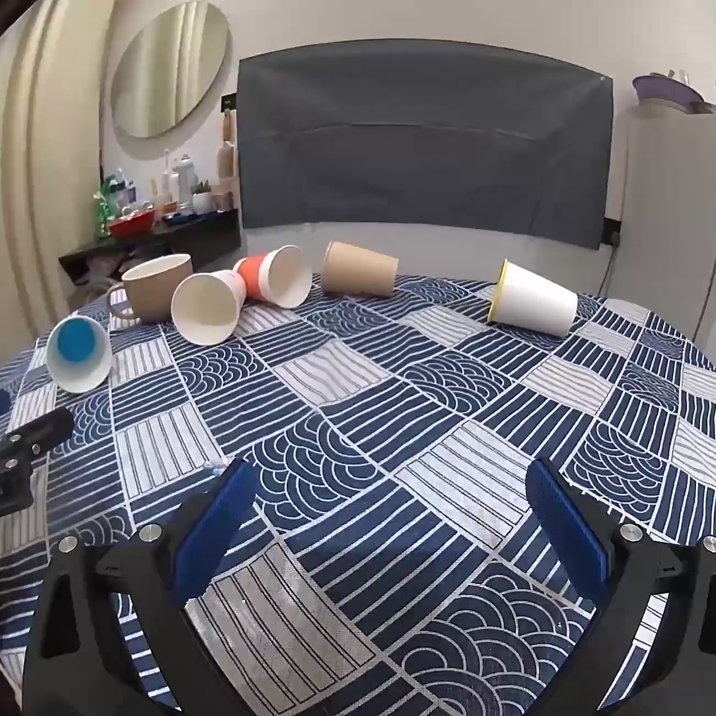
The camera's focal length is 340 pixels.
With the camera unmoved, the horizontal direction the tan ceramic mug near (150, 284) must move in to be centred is right.
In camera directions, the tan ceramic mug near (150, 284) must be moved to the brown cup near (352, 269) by 24.2 centimetres to the right, 1.9 centimetres up and 7.0 centimetres forward.
